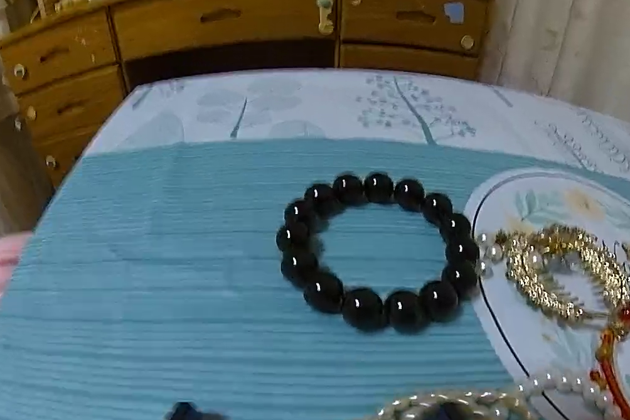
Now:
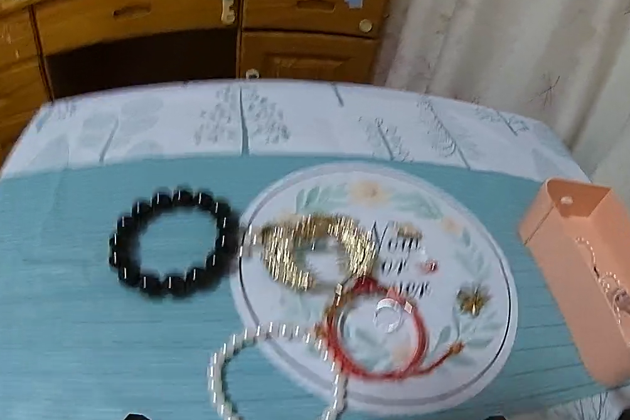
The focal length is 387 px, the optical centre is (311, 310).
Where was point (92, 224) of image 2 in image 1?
[232, 214]
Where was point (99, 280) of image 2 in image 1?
[259, 293]
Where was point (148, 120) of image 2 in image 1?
[288, 99]
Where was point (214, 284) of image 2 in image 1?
[455, 309]
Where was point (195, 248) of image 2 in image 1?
[418, 256]
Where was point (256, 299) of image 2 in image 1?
[513, 333]
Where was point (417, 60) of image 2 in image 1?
[525, 78]
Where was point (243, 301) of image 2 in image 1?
[499, 336]
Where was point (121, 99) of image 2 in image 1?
[243, 79]
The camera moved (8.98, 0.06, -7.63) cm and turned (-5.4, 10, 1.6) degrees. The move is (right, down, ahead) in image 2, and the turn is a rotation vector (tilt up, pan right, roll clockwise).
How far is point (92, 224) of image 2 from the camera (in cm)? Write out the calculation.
Same point in image 1: (232, 214)
Lens distortion: too large to triangulate
Estimated depth ≈ 24.3 cm
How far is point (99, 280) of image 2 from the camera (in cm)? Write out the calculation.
Same point in image 1: (259, 293)
Lens distortion: too large to triangulate
Estimated depth ≈ 22.1 cm
